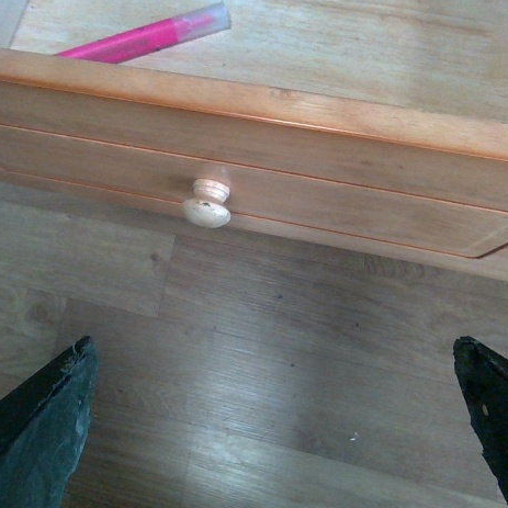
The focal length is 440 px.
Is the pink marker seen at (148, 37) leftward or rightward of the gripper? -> left
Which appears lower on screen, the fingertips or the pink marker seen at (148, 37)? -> the fingertips
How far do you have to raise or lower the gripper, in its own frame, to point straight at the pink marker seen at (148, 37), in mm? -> up: 49
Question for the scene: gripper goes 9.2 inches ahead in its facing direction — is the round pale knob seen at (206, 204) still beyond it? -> no
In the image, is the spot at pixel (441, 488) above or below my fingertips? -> below
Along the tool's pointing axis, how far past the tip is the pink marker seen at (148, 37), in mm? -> 228
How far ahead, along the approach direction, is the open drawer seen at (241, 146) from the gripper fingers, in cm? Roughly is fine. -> 9
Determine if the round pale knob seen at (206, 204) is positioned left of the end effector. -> yes
